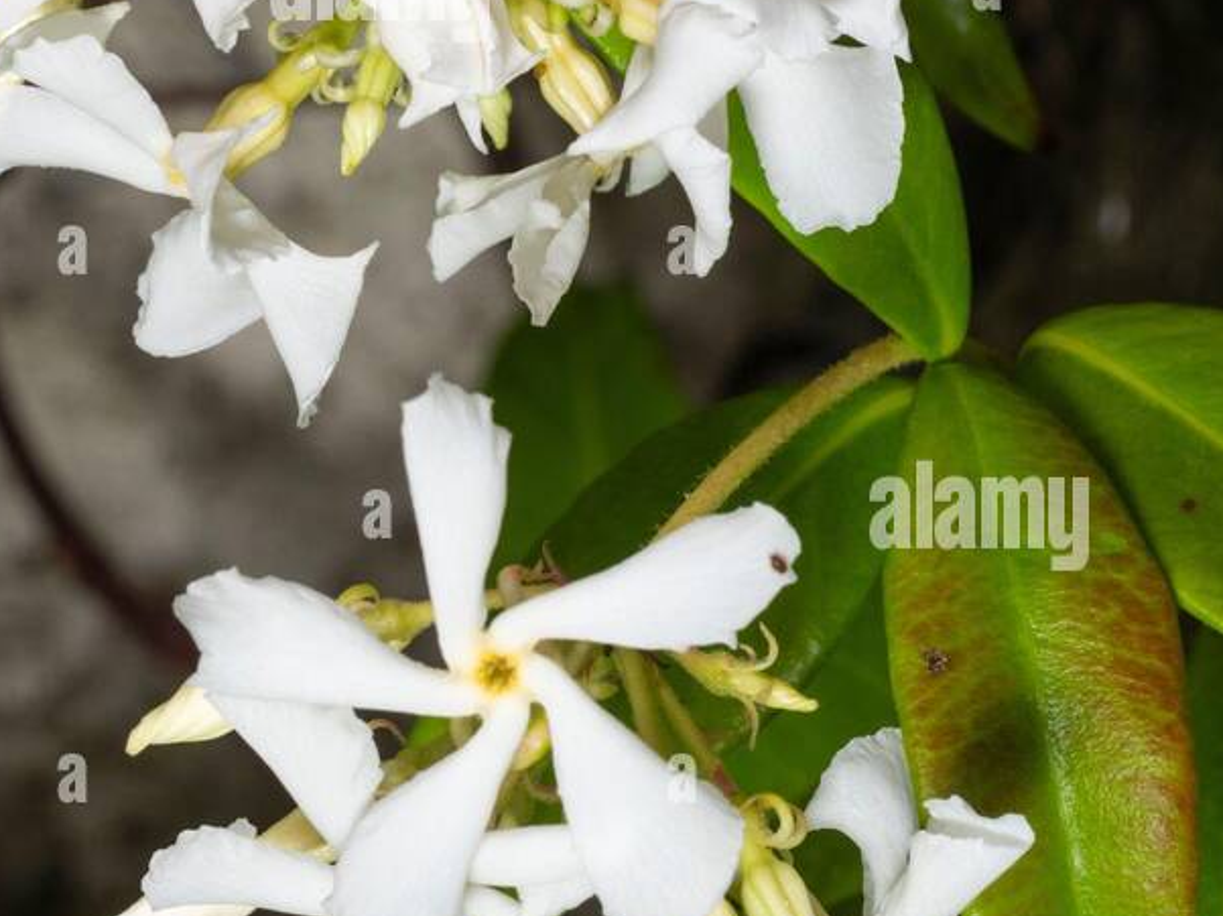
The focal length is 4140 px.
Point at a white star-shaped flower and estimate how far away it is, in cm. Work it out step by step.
Pixel: (498, 689)
Edges: (194, 587), (736, 813)
Apparent size = √((736 - 194)² + (813 - 587)²) = 587 px
Actual size ≈ 2.7 cm
Depth = focal length × actual size / apparent size = 4140 × 2.7 / 587 = 19.0 cm
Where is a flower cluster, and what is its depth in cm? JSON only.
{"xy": [397, 9], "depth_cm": 18.2}
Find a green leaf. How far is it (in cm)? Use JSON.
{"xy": [1051, 742], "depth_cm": 21.0}
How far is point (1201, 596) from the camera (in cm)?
21.5
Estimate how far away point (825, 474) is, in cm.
23.1
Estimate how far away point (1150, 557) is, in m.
0.217
